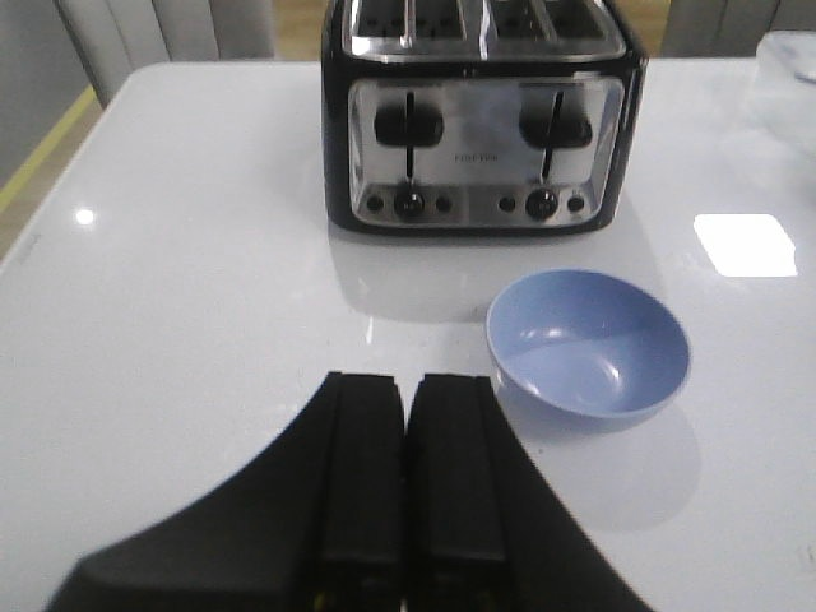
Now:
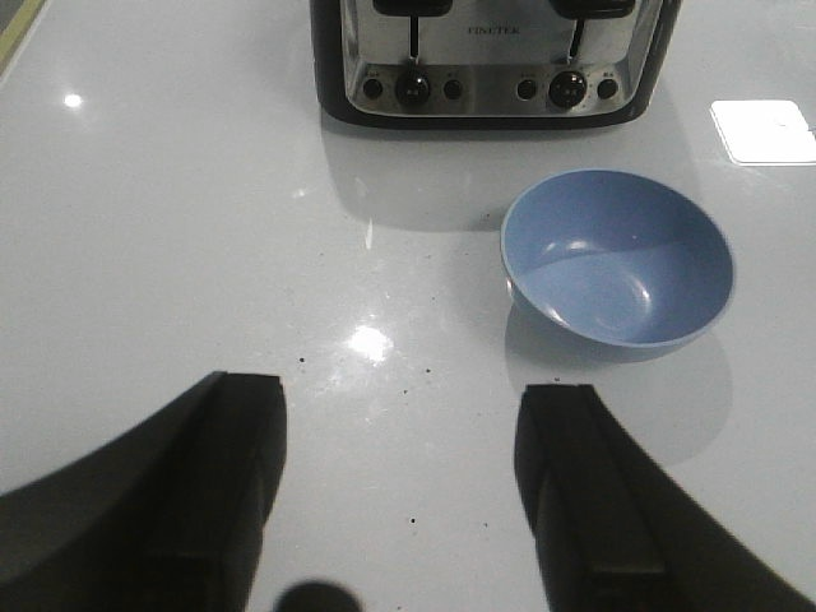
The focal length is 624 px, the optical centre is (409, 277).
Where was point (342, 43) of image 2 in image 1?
[349, 167]
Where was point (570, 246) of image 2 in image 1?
[548, 334]
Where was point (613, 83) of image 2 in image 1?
[581, 199]
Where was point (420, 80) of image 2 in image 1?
[415, 197]
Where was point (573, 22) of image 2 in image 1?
[542, 151]
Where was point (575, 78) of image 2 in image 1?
[548, 195]
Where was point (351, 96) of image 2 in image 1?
[356, 210]
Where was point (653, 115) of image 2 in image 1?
[619, 225]
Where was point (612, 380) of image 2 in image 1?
[592, 451]
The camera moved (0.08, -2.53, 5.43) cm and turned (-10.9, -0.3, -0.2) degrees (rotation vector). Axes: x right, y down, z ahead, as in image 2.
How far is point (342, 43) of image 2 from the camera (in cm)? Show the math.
In image 1: (349, 167)
Lens distortion: small
With the camera's turn undone = (349, 167) rotated by (10.9, 0.3, 0.2) degrees = (350, 39)
Parallax in x = 350 − 342 = 8 px, too small to triangulate
Depth by eye ≈ 44.4 cm
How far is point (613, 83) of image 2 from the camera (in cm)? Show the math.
In image 1: (581, 199)
Lens distortion: small
With the camera's turn undone = (581, 199) rotated by (10.9, 0.3, 0.2) degrees = (593, 74)
Parallax in x = 593 − 613 = -20 px
Pixels from centre = 593 − 409 = 184 px
Depth = (focal length × move right − pixels from centre × move ahead) ÷ parallax = (624 × 0.08 − 184 × 5.43) ÷ (-20) = (49.92 − 999.12) ÷ (-20) = -949.2 ÷ (-20) = 47.5 cm
